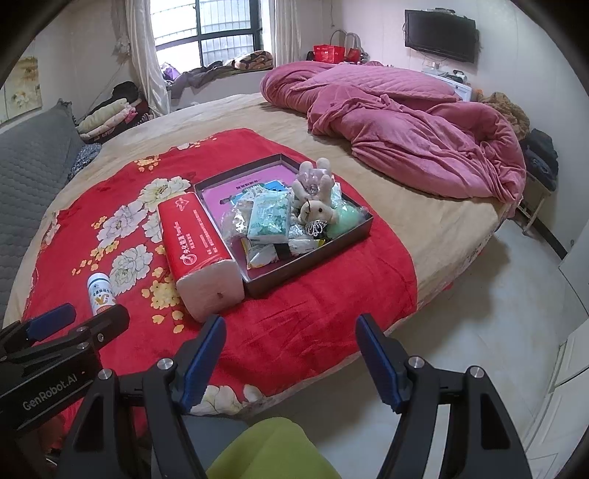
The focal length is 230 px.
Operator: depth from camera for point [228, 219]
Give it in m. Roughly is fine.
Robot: 0.32 meters
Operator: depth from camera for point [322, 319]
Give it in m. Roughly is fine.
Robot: 0.27 meters
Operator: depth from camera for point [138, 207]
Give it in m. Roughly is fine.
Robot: 0.46 meters
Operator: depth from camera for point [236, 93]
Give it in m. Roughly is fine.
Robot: 2.36 meters
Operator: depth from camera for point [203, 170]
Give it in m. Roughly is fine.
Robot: 0.55 meters
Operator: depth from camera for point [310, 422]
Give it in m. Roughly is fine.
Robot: 0.56 meters
